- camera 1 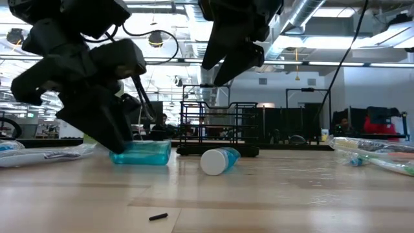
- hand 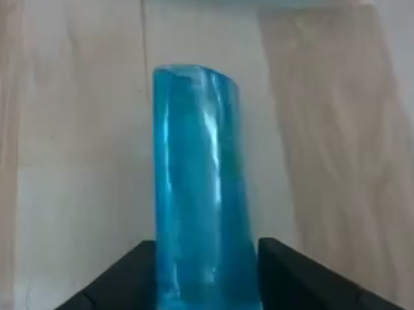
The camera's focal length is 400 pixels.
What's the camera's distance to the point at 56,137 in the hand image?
Roughly 4.4 inches.
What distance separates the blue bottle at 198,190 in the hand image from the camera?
Estimated at 3.8 inches.
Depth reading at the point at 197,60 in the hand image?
Somewhere near 4.9 inches.
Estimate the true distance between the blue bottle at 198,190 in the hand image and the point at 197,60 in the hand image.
About 1.8 inches.
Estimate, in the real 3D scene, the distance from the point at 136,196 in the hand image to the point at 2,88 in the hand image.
roughly 2.0 inches
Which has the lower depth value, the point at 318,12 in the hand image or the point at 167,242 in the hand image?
It's the point at 167,242 in the hand image.
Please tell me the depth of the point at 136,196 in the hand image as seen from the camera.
The camera is 4.3 inches from the point at 136,196 in the hand image.
